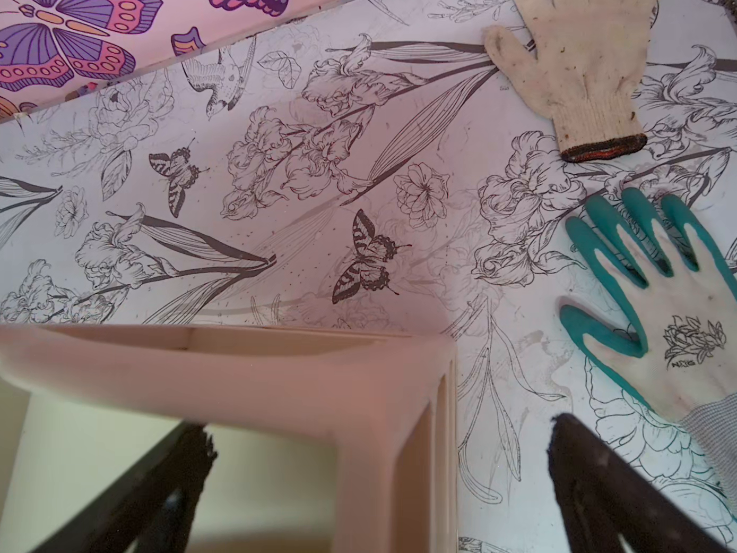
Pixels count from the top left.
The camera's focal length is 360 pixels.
Input: How far would my fingertips travel in a straight line to get to the teal glove at (699, 365)?
Output: 290mm.
